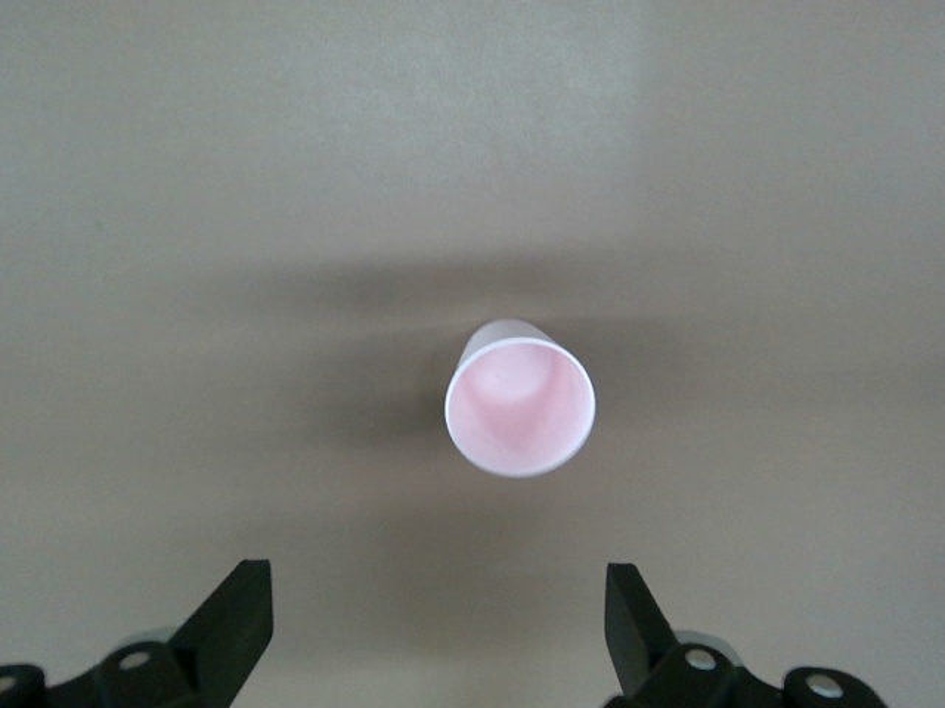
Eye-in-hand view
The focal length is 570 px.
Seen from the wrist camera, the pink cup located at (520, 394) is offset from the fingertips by 38 mm to the right.
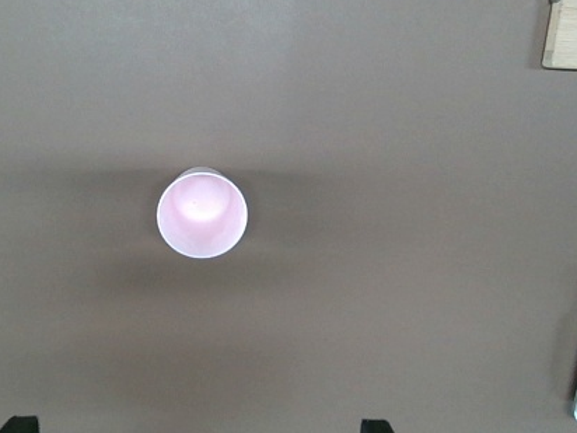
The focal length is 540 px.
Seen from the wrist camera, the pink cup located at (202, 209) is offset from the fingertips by 25 mm to the left.
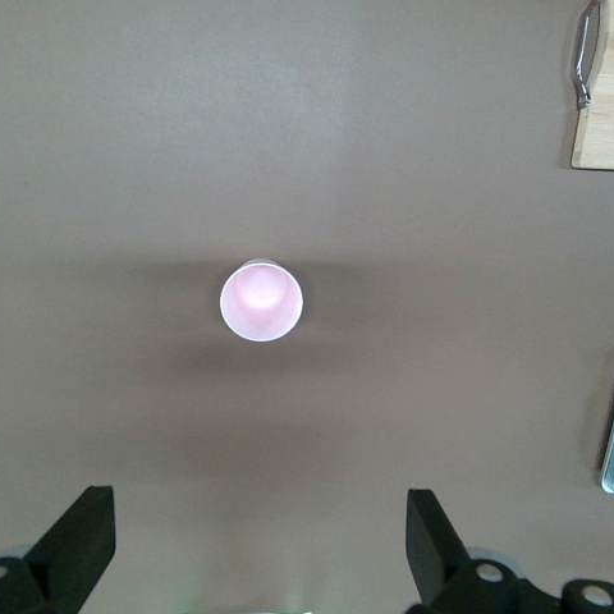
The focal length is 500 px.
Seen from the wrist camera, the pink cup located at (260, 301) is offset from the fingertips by 27 mm to the left.
